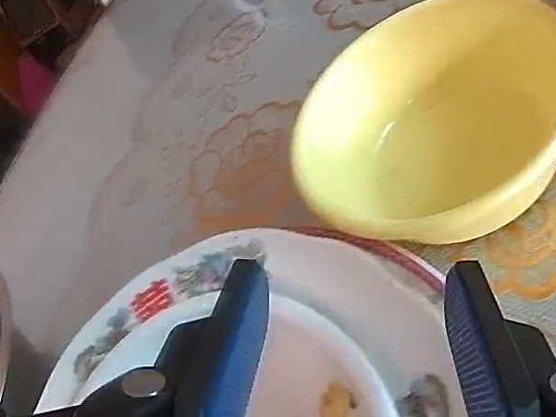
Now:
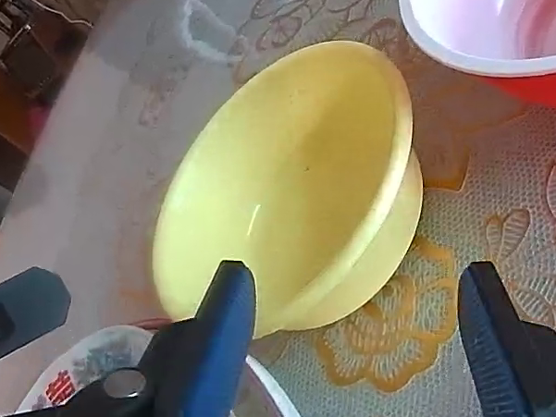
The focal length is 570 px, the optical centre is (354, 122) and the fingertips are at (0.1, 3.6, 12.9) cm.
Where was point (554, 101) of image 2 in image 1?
out of view
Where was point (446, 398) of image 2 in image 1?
out of view
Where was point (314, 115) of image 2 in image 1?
[452, 55]
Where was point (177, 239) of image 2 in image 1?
[317, 149]
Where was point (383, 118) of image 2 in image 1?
[553, 57]
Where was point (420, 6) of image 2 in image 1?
out of view
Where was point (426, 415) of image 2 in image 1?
out of view
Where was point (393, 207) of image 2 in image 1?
out of view
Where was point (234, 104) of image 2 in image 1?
[379, 34]
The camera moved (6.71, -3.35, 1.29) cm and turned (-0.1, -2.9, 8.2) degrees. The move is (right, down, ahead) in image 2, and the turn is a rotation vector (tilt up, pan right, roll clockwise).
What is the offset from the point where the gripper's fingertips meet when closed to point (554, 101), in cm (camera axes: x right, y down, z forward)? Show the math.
In image 1: out of view, so can't triangulate
Depth by eye ≈ 15.0 cm
Right of the camera ≈ 5.5 cm
Down from the camera ≈ -0.6 cm
Offset = (right, down, depth) − fingertips = (5.5, -0.6, 15.0) − (0.1, 3.6, 12.9) = (5.4, -4.2, 2.1) cm
Would closing now pinch that exact spot? no
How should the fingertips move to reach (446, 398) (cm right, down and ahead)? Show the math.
In image 1: out of view, so can't triangulate
Depth by eye ≈ 14.9 cm
Right of the camera ≈ 2.6 cm
Down from the camera ≈ 7.9 cm
Offset = (right, down, depth) − fingertips = (2.6, 7.9, 14.9) − (0.1, 3.6, 12.9) = (2.5, 4.3, 2.0) cm
Would closing now pinch that exact spot? no
